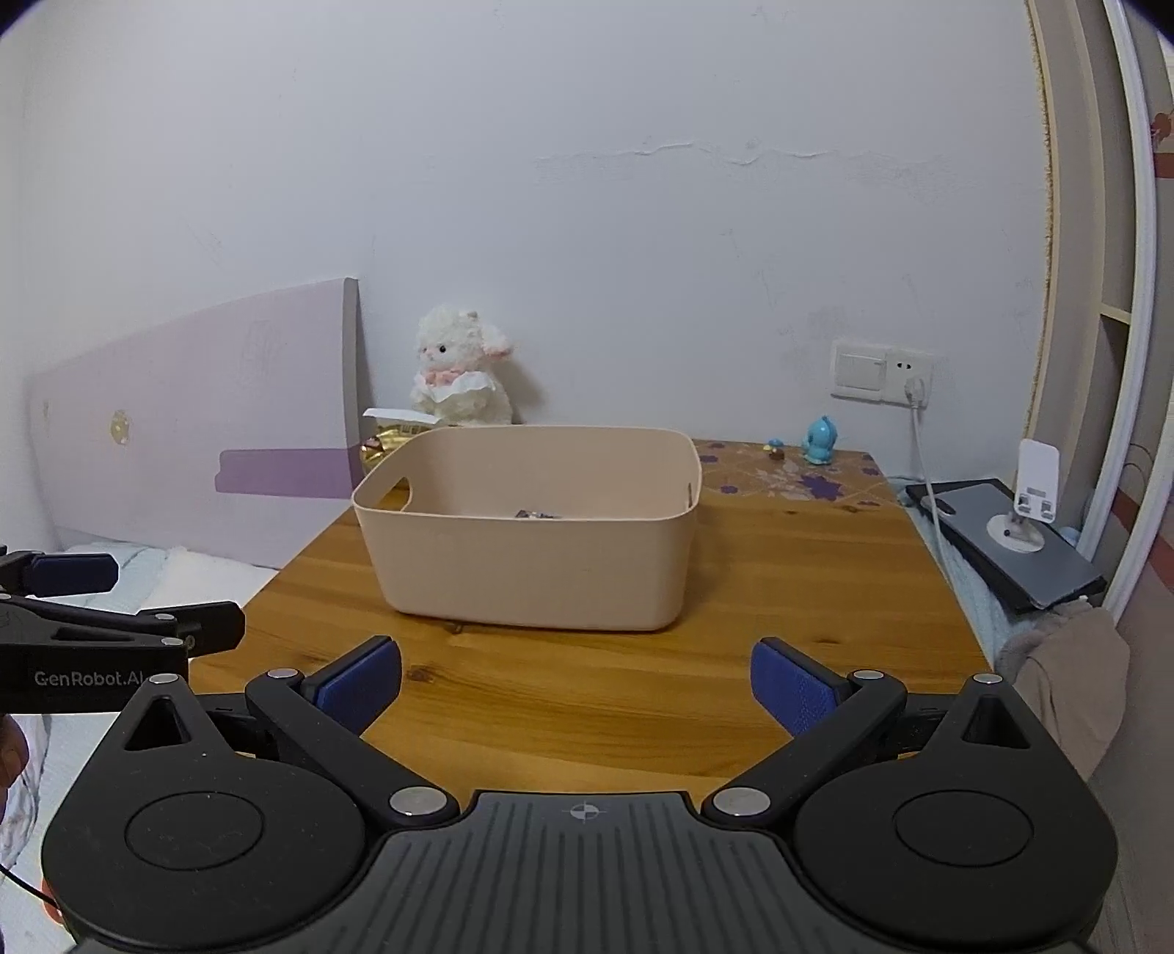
[request] With the gripper at the image centre, which of its sides is more likely to bump the dark tablet at pixel 1041,576, left or right? Answer in JSON.
[reply] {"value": "right"}
[request] Suppose wrapping paper unrolled sideways across the frame reached the dark tablet at pixel 1041,576 first and the white plush lamb at pixel 458,367 second. Which edge, right or left, did it start at? Answer in JSON.
[reply] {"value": "right"}
